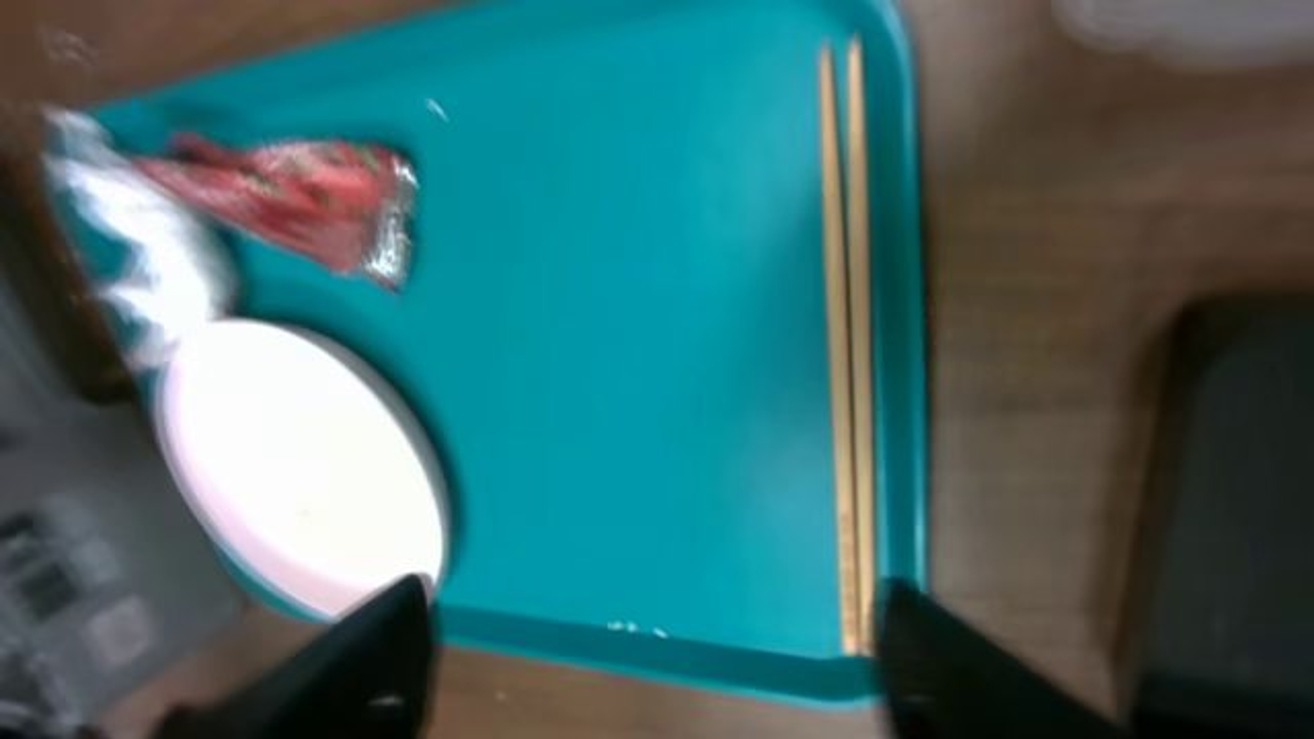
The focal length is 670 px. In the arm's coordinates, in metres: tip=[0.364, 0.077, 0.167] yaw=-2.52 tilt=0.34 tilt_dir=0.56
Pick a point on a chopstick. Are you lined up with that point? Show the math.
Chopstick: pixel (832, 187)
Going straight down, the gripper lands at: (808, 287)
Error right in the image ≈ 0.006 m
Error up in the image ≈ 0.035 m
Image right, in the arm's axes = (cos(yaw), sin(yaw)) = (cos(-2.52), sin(-2.52)) = (-0.813, -0.582)
Image up, in the arm's axes = (-sin(yaw), cos(yaw)) = (0.582, -0.813)
Move = error right × image right + error up × image up = 0.006 × (-0.813, -0.582) + 0.035 × (0.582, -0.813) = (0.015, -0.032) m
New position = tip + move = (0.364, 0.077) + (0.015, -0.032) = (0.379, 0.045) m
Distance to move = √(0.015² + (-0.032)²) = 0.035 m
Lined up (within 0.02 m)? 0.035 ≥ 0.02, so no
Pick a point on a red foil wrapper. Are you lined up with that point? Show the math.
Red foil wrapper: pixel (317, 196)
Going straight down, the gripper lands at: (808, 287)
Error right in the image ≈ -0.212 m
Error up in the image ≈ 0.023 m
Image right, in the arm's axes = (cos(yaw), sin(yaw)) = (cos(-2.52), sin(-2.52)) = (-0.813, -0.582)
Image up, in the arm's axes = (-sin(yaw), cos(yaw)) = (0.582, -0.813)
Move = error right × image right + error up × image up = -0.212 × (-0.813, -0.582) + 0.023 × (0.582, -0.813) = (0.186, 0.105) m
New position = tip + move = (0.364, 0.077) + (0.186, 0.105) = (0.550, 0.182) m
Distance to move = √(0.186² + 0.105²) = 0.214 m
Lined up (within 0.02 m)? 0.214 ≥ 0.02, so no
